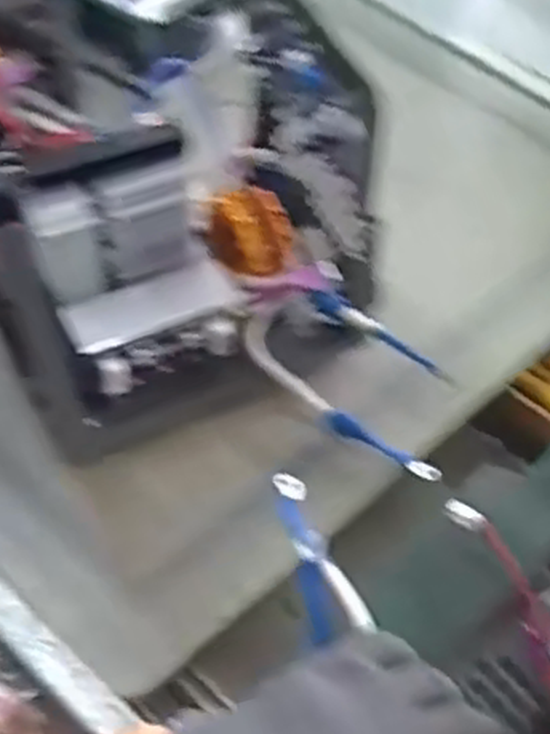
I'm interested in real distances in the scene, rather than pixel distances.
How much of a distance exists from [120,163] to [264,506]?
20.8 centimetres

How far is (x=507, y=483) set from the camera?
573mm

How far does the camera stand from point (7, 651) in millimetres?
484

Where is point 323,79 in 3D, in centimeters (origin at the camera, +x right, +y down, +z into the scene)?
(2.6, -14.9, 51.5)

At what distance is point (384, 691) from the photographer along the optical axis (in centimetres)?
37.1

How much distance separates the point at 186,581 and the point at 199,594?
1.1 centimetres

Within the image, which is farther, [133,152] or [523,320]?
[523,320]

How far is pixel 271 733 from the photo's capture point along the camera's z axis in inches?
13.81

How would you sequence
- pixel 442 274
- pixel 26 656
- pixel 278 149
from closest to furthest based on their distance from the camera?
pixel 26 656 → pixel 278 149 → pixel 442 274

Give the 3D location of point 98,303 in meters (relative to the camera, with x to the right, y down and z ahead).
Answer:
(-0.101, -0.036, 0.552)

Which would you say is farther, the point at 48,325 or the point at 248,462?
the point at 248,462

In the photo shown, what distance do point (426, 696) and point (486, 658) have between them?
0.367 ft

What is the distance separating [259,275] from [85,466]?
0.157 metres

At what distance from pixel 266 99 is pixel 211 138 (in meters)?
0.046

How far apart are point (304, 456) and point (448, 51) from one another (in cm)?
46.0

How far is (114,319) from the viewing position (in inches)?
21.49

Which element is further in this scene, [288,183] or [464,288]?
[464,288]

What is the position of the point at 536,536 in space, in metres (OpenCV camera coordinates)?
(0.163, 0.105, 0.572)

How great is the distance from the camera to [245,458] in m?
0.571

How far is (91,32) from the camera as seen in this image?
80.7 centimetres

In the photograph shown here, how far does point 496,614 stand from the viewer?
1.557 feet

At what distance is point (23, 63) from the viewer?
0.695 meters

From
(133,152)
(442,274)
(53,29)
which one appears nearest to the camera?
(133,152)
